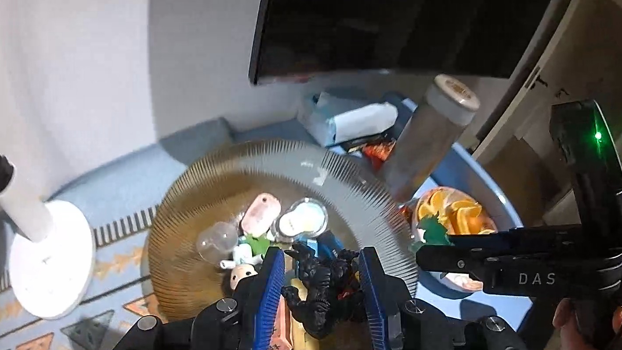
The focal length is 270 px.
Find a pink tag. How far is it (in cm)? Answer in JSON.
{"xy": [261, 215], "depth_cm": 32.1}
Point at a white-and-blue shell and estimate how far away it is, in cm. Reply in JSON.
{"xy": [301, 221], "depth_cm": 32.2}
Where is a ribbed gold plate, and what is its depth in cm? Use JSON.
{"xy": [182, 208], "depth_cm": 26.1}
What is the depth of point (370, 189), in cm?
33.2
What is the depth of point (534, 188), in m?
2.077
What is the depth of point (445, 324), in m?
0.068
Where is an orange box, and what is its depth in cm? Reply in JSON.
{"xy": [281, 336], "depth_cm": 20.5}
